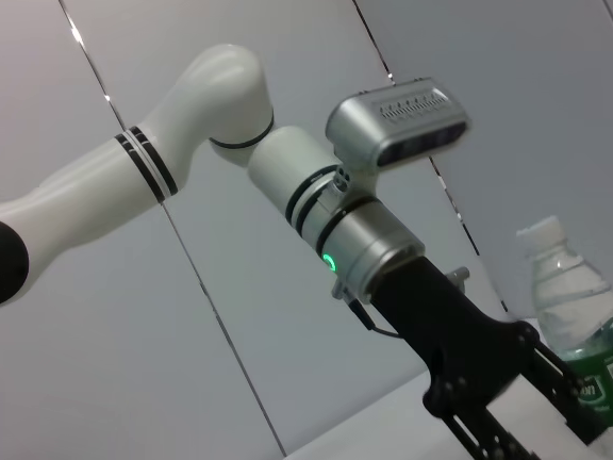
Can you tell how far point (134, 246) is from the camera? [cm]
=> 87.4 centimeters
So how far away from us is point (191, 115) in this picture? [cm]
=> 48.9 centimeters
How far away does point (322, 58) sit from the point where this was shot? [cm]
=> 97.8 centimeters
Point (191, 115) and point (192, 210): distance? [cm]
=> 42.2 centimeters
Work out whether point (581, 22) or point (118, 278) is the more distant one.
=> point (118, 278)
